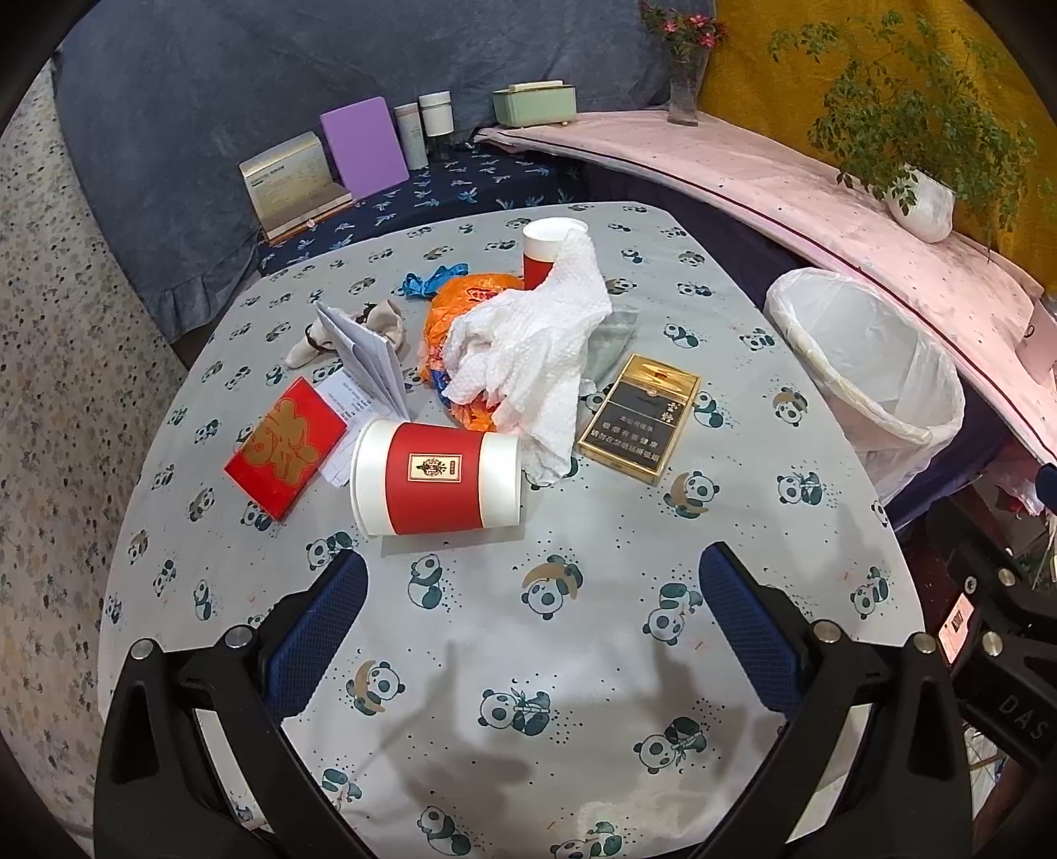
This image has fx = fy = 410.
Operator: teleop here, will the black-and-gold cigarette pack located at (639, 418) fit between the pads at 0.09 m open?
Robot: yep
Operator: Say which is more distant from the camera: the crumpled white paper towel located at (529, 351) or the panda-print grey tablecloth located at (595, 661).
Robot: the crumpled white paper towel
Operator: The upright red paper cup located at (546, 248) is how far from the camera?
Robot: approximately 27.7 cm
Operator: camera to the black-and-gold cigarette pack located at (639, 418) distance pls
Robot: approximately 26.0 cm
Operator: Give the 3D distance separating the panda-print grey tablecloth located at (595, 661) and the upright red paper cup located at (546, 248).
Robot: approximately 26.9 cm
